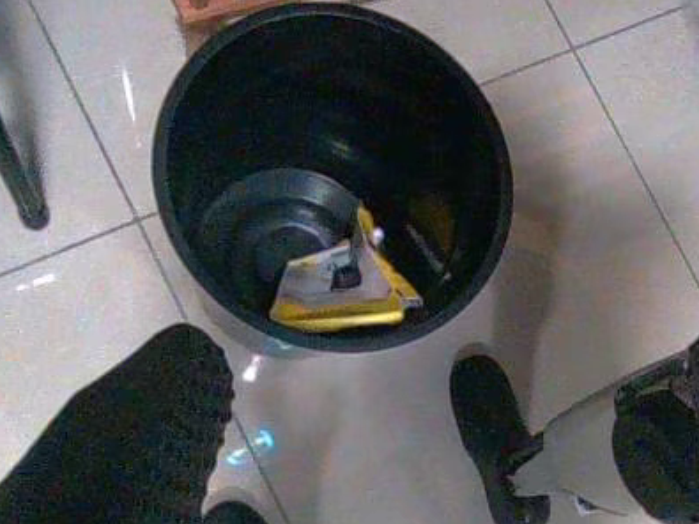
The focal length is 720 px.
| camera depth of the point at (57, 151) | 27 in |
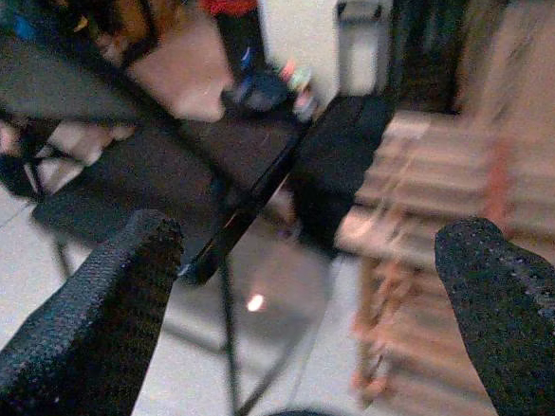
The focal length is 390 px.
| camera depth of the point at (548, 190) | 15 in |
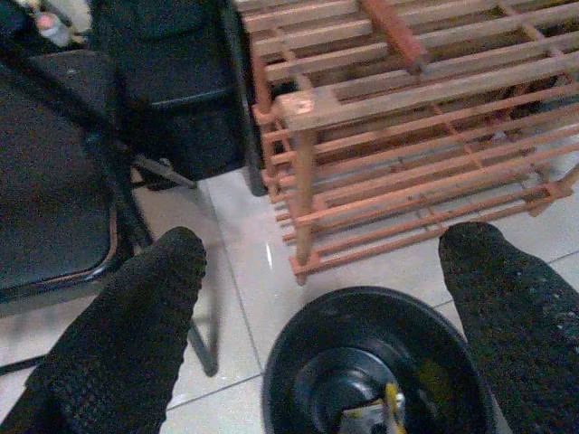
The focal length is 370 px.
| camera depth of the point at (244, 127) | 27 in |
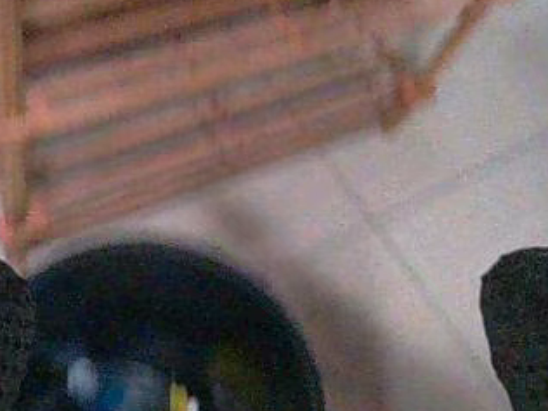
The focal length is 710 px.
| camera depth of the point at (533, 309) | 4 in |
